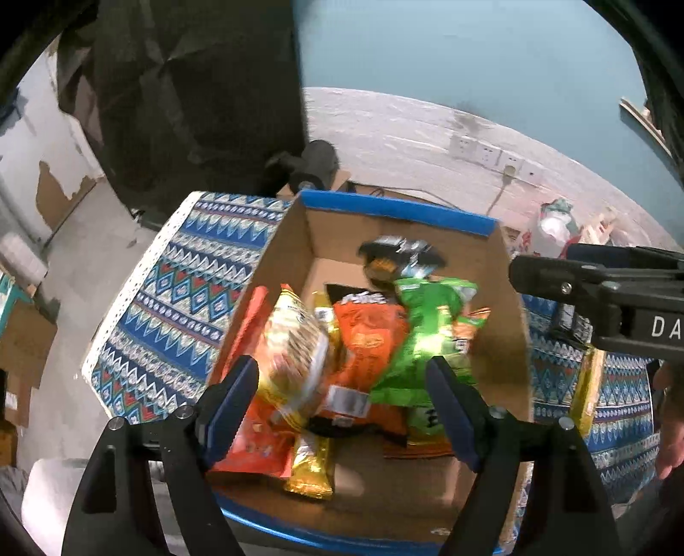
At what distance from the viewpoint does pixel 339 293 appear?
0.839 feet

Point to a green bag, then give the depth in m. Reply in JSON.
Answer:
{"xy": [423, 337], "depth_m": 0.169}

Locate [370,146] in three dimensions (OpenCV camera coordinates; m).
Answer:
(0.102, -0.493, 0.811)

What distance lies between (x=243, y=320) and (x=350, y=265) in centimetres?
18.8

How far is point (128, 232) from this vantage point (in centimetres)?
94.8

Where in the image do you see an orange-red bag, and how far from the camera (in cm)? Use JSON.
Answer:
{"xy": [252, 440], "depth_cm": 15.9}

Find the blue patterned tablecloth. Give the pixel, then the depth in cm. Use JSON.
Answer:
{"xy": [170, 291], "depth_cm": 33.3}

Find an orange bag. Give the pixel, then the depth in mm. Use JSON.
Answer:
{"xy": [364, 342], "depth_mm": 202}

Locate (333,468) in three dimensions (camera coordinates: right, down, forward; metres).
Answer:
(-0.007, 0.174, 0.210)

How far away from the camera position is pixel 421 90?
0.583 meters

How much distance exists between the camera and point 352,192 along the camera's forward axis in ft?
3.199

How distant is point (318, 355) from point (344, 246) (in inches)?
7.19

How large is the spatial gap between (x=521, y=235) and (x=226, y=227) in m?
0.913

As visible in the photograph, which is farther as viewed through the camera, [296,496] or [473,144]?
[473,144]

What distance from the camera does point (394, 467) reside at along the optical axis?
0.685 ft

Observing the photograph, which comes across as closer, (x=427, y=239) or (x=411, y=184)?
(x=427, y=239)

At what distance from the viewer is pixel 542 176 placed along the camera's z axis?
2.038ft

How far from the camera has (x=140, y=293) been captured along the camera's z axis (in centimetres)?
32.4

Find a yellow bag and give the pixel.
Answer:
(290, 355)

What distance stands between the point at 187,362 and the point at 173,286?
0.415 ft

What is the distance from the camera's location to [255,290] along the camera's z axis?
0.687 ft

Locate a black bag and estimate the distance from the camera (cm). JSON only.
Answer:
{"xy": [397, 256], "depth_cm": 24.8}

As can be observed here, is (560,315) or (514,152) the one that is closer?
(560,315)
